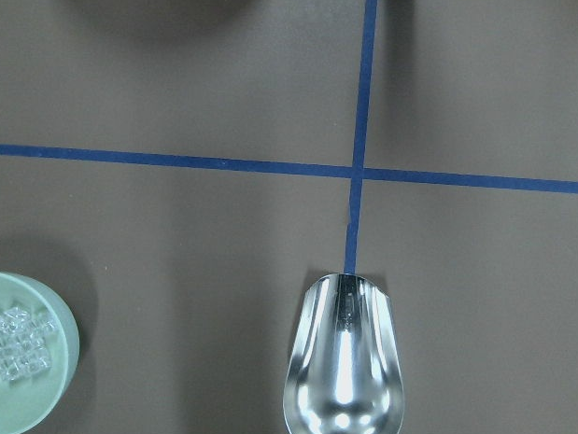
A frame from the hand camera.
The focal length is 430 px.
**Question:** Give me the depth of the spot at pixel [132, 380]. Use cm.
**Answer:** Approximately 39.7 cm

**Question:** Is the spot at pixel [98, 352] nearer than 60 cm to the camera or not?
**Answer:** Yes

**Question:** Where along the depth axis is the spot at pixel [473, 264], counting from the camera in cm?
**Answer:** Approximately 37.3 cm

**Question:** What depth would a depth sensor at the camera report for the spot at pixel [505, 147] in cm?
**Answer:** Approximately 36.8 cm

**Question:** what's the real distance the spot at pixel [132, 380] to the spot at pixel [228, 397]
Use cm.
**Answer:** Approximately 9.0 cm

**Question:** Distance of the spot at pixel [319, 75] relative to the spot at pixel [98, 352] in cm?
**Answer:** Approximately 32.1 cm

